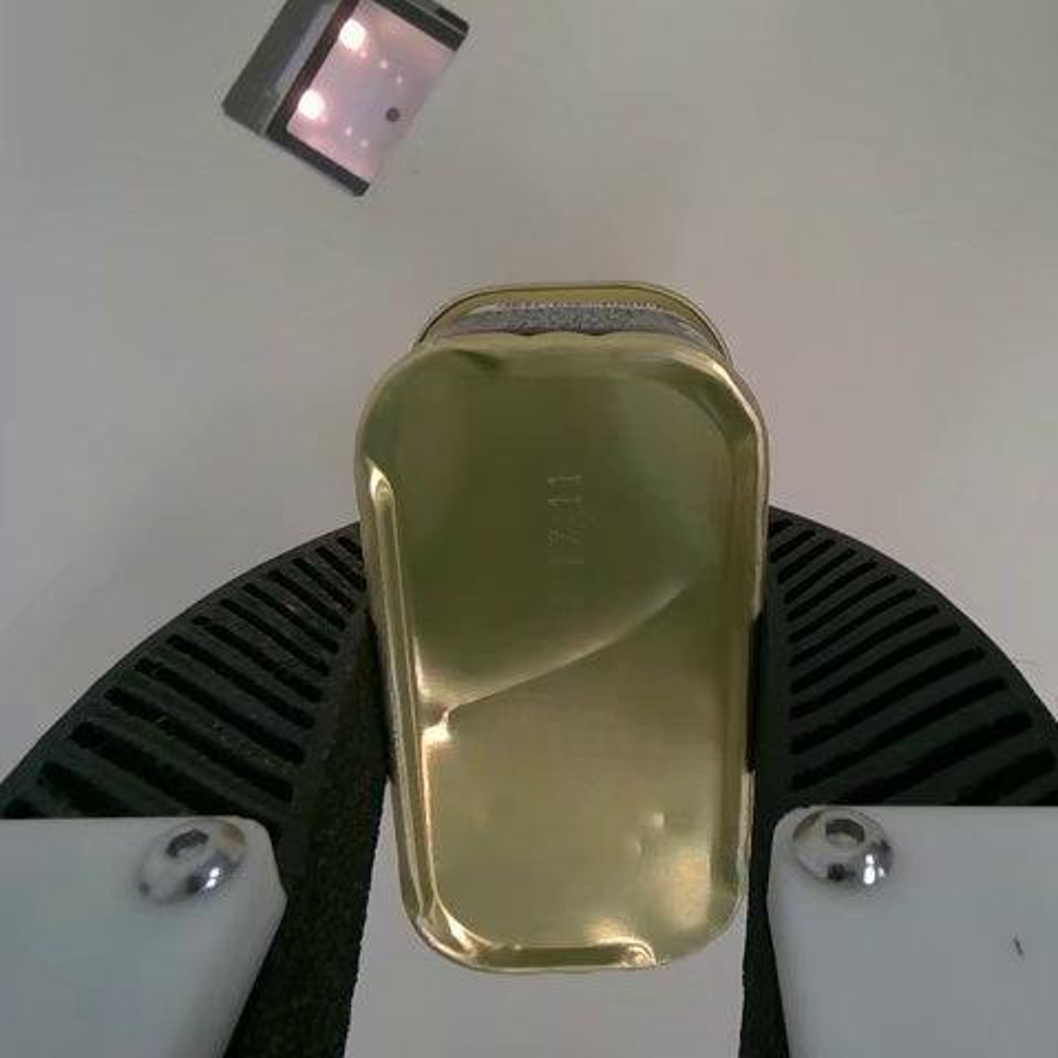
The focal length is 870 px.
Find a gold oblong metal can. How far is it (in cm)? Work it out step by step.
Location: (564, 445)
Opposite edges: (378, 628), (749, 628)
Apparent size = 749 - 378 = 371 px
True size ≈ 4.6 cm
Depth = focal length * true size / apparent size = 870 * 4.6 / 371 = 10.8 cm
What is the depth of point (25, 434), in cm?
25.5
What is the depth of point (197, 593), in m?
0.254
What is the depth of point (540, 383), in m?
0.096
